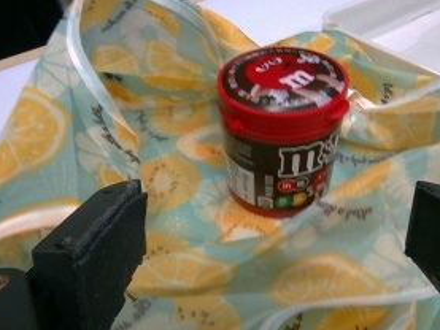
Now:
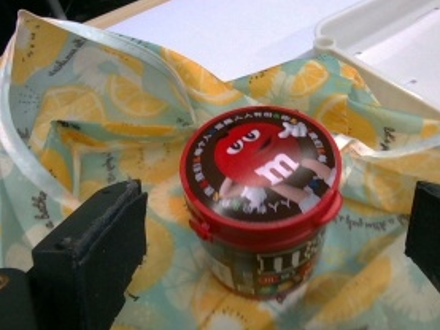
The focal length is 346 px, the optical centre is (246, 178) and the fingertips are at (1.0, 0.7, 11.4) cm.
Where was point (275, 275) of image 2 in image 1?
[292, 179]
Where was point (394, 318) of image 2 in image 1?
[394, 205]
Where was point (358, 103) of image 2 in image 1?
[361, 62]
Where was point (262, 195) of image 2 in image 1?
[286, 95]
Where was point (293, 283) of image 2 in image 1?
[306, 197]
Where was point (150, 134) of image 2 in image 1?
[181, 87]
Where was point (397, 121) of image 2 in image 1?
[395, 77]
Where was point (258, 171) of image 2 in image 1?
[282, 79]
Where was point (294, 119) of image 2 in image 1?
[309, 53]
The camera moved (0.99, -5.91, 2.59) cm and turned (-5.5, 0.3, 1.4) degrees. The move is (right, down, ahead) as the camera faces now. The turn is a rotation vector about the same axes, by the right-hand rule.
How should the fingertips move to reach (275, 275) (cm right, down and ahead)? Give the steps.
Match in image 1: (292, 179)
Lens distortion: small
Corrected for the turn = (292, 179) rotated by (5.5, -0.3, -1.4) degrees = (290, 145)
Shift in y = 145 - 275 = -130 px
Pixels from centre = 145 - 178 = -33 px
Depth = (focal length · move down - pixels from centre · move ahead) / shift = (346 · (-5.91) - (-33) · 2.59) / (-130) = (-2044.86 - (-85.47)) / (-130) = -1959.39 / (-130) = 15.1 cm
Right of the camera = (x - centre x) · depth / focal length = (275 - 246) · 15.1 / 346 = 1.3 cm
Down from the camera = (y - centre y) · depth / focal length = (275 - 178) · 15.1 / 346 = 4.2 cm
From the fingertips = (right, down, depth) - fingertips = (1.3, 4.2, 15.1) - (1.0, 0.7, 11.4) = (0.3, 3.5, 3.7) cm
Would the fingertips close on that exact spot? no
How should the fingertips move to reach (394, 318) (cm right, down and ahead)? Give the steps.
Match in image 1: (394, 205)
Lens distortion: small
Corrected for the turn = (394, 205) rotated by (5.5, -0.3, -1.4) degrees = (392, 168)
Shift in y = 168 - 318 = -150 px
Pixels from centre = 168 - 178 = -10 px
Depth = (focal length · move down - pixels from centre · move ahead) / shift = (346 · (-5.91) - (-10) · 2.59) / (-150) = (-2044.86 - (-25.9)) / (-150) = -2018.96 / (-150) = 13.5 cm
Right of the camera = (x - centre x) · depth / focal length = (394 - 246) · 13.5 / 346 = 5.8 cm
Down from the camera = (y - centre y) · depth / focal length = (318 - 178) · 13.5 / 346 = 5.5 cm
From the fingertips = (right, down, depth) - fingertips = (5.8, 5.5, 13.5) - (1.0, 0.7, 11.4) = (4.8, 4.8, 2.1) cm
Would the fingertips close on that exact spot? no
